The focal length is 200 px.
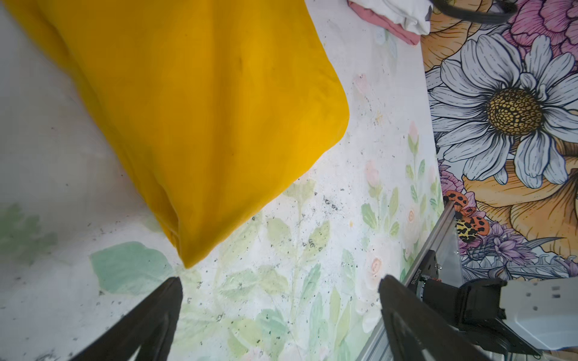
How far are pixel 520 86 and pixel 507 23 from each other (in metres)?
0.125

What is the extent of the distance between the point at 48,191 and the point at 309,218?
0.206m

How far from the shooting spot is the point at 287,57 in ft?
0.567

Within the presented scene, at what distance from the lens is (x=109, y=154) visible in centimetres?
12.9

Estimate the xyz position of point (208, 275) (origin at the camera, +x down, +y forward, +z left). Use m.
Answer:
(0.077, 0.164, 0.060)

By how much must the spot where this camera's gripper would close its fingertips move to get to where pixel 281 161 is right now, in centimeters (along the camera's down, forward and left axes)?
(-6.0, 6.8, 0.0)

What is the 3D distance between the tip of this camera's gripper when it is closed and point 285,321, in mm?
148

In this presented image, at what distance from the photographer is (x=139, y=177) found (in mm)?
130

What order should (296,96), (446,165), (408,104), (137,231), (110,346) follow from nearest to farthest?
(110,346) < (137,231) < (296,96) < (408,104) < (446,165)

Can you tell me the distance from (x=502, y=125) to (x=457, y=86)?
0.128 metres

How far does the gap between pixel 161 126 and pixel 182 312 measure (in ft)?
0.418

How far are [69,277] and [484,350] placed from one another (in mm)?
506

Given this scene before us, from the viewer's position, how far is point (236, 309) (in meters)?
0.178

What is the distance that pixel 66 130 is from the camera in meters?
0.117

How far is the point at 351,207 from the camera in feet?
0.935

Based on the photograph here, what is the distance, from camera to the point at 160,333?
82 millimetres

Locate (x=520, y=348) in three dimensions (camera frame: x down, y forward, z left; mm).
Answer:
(230, 286, -336)

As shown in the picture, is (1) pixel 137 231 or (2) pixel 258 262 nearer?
(1) pixel 137 231

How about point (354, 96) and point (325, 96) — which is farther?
point (354, 96)

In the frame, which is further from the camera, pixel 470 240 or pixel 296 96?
pixel 470 240

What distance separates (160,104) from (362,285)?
32.4 centimetres

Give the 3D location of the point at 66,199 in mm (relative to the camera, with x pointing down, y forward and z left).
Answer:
(14, 117, 124)

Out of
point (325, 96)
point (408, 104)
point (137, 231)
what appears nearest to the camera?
point (137, 231)

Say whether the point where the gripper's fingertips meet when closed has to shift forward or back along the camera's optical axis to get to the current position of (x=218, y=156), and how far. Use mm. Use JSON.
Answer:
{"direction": "forward", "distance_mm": 40}

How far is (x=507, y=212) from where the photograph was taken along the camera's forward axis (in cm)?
51.2

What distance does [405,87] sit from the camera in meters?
0.403

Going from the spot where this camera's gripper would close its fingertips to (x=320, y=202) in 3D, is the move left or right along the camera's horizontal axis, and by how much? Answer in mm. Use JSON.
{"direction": "right", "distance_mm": 47}
